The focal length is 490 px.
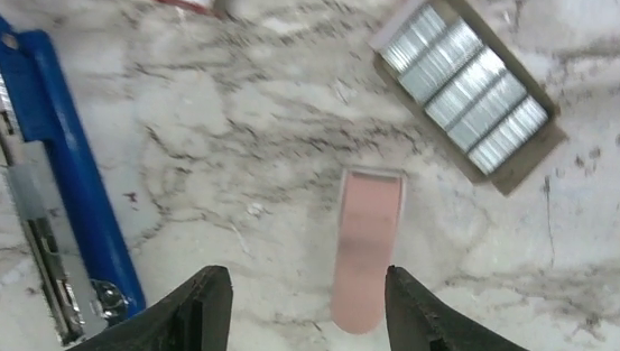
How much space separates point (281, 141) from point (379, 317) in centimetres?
8.9

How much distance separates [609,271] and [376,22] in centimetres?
15.4

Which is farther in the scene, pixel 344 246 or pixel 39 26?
pixel 39 26

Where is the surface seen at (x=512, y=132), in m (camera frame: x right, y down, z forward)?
(0.085, -0.018, 0.203)

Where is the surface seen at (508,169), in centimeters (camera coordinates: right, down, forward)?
(8.4, -0.2, 20.3)

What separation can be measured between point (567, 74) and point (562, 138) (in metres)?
0.027

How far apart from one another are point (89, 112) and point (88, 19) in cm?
4.1

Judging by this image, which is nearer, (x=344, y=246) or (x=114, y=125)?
(x=344, y=246)

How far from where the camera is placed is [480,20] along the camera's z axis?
193 millimetres

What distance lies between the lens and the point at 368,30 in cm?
20.9

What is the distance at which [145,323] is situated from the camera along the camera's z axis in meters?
0.096

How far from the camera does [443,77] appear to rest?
0.202 metres

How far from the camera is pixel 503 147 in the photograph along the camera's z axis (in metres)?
0.204

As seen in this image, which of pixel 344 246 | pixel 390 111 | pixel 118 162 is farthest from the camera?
pixel 118 162

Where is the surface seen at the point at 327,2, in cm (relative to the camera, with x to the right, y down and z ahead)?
(0.8, -7.2, 20.9)

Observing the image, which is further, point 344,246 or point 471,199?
point 471,199

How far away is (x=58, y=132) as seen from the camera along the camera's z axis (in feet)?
0.740

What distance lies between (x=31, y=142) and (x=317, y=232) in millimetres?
131

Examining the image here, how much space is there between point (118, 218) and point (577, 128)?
217mm

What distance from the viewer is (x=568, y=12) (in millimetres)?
197

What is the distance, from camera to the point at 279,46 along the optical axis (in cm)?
21.5

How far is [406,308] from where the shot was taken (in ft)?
0.357

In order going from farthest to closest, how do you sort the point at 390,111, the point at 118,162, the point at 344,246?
the point at 118,162
the point at 390,111
the point at 344,246
